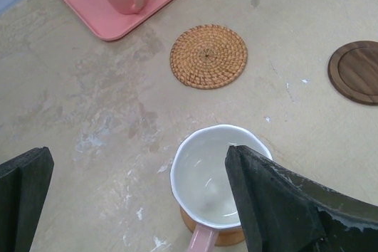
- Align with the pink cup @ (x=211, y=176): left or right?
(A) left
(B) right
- B
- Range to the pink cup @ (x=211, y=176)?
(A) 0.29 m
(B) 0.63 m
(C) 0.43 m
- A
